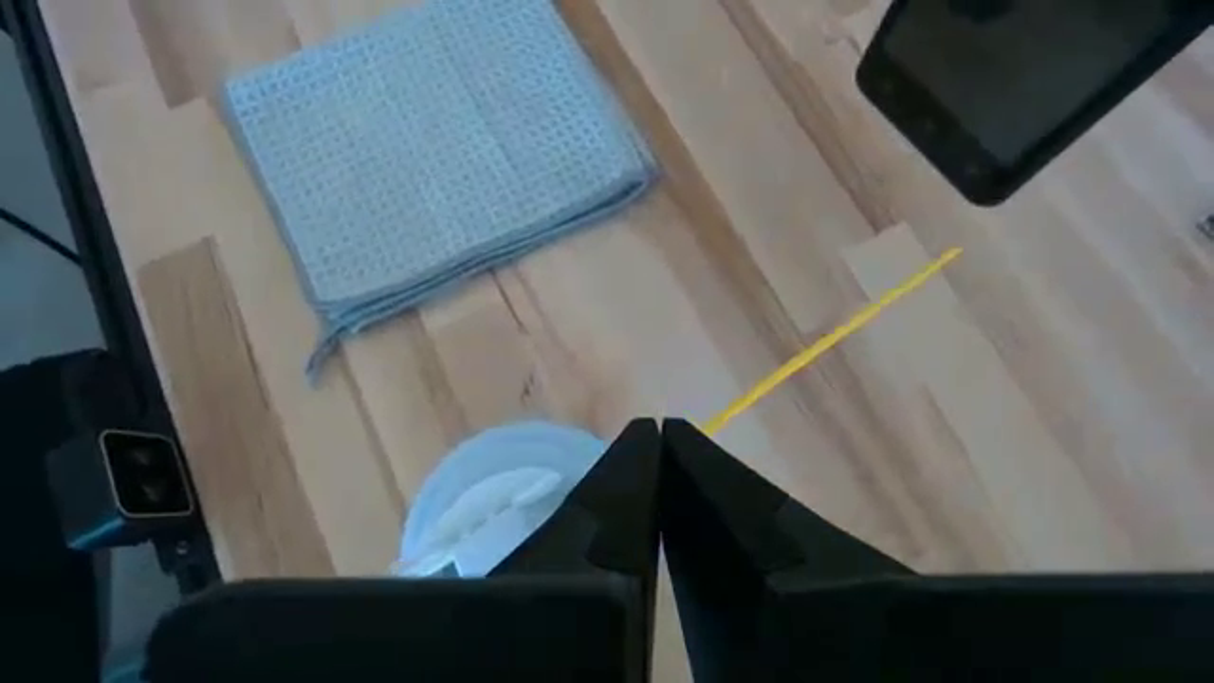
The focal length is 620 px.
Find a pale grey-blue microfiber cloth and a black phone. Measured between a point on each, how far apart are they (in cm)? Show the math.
Pale grey-blue microfiber cloth: pixel (437, 135), depth ≈ 35.3 cm
Black phone: pixel (993, 76), depth ≈ 18.1 cm
Difference in the image plane ≈ 21.2 cm
Depth difference = 35.3 - 18.1 = 17.2 cm
Straight-line distance = √(difference in the image plane² + depth difference²) = √(21.2² + 17.2²) = 27.3 cm
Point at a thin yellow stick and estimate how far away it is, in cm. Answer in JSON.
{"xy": [869, 312], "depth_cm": 32.4}
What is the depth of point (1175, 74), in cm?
35.0
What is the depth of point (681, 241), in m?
0.335
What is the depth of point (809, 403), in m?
0.313
